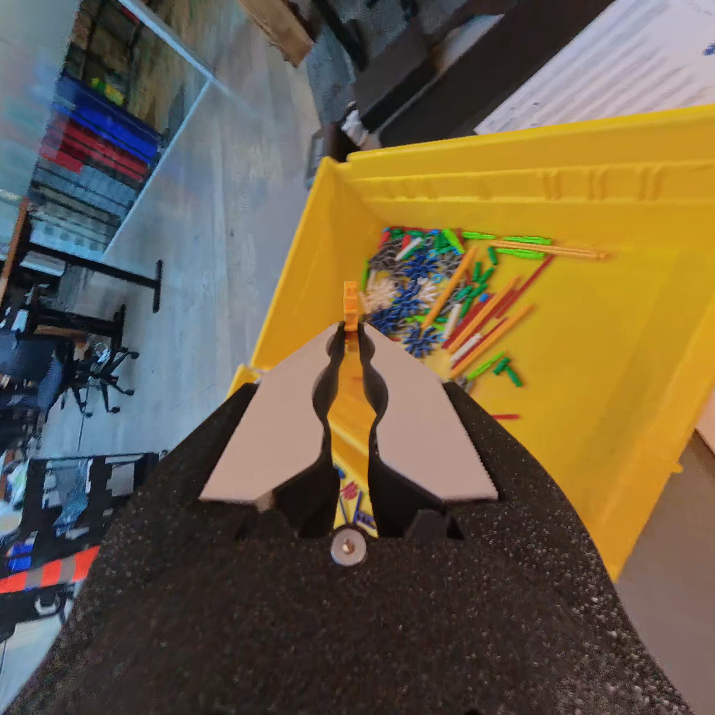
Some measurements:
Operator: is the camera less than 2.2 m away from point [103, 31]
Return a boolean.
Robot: False
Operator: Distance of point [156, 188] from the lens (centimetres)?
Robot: 357.4 cm from the camera.
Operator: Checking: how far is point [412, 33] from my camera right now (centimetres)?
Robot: Around 33.8 cm.
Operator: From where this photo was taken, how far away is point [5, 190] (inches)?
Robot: I'd say 142.2 in.
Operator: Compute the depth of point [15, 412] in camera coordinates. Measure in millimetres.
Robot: 4679 mm from the camera.
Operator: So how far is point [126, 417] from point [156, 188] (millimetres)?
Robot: The distance is about 2700 mm.
